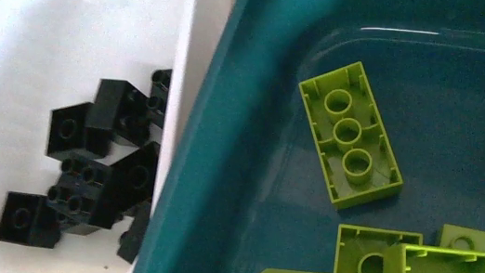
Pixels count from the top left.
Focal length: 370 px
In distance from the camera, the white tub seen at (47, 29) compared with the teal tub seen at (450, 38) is farther.
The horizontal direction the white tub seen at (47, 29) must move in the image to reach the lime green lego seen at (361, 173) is right.
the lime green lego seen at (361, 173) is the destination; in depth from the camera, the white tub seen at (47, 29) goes closer
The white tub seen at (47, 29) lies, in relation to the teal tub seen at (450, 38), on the left side of it in the image.
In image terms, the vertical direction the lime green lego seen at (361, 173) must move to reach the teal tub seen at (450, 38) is up.
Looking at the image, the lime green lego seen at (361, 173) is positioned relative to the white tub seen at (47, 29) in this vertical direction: down.
